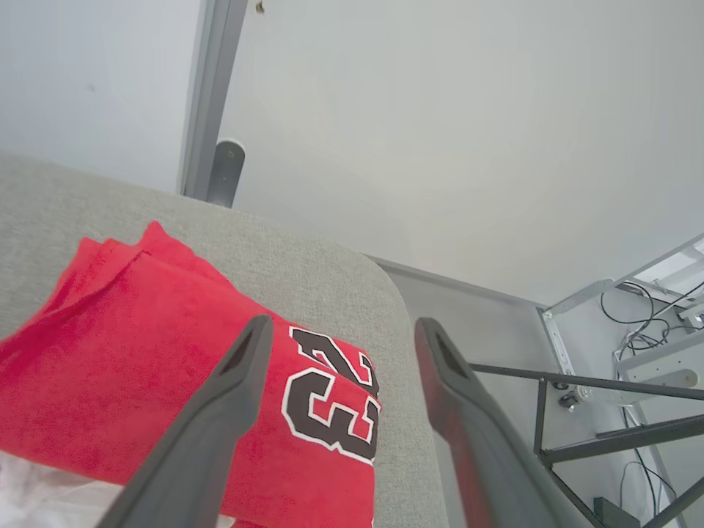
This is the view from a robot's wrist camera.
the garment near (x=149, y=351) z distance from camera (cm): 18.0
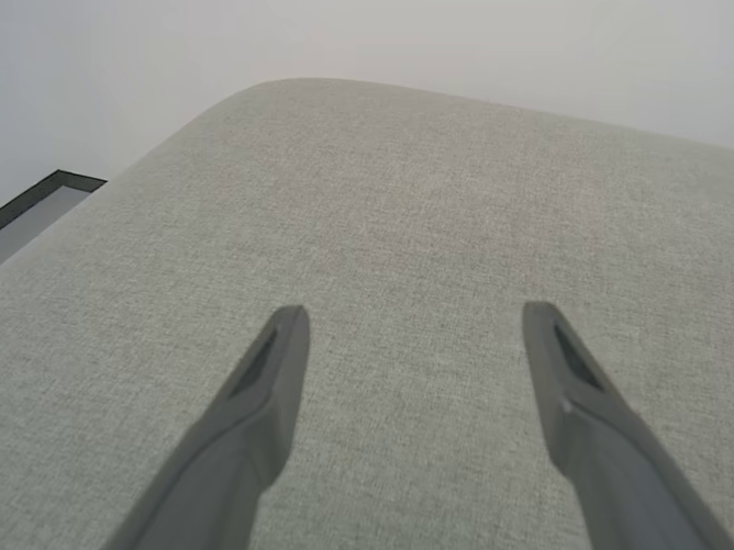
the spot at pixel (x=415, y=538) z distance from camera (cm): 17.7
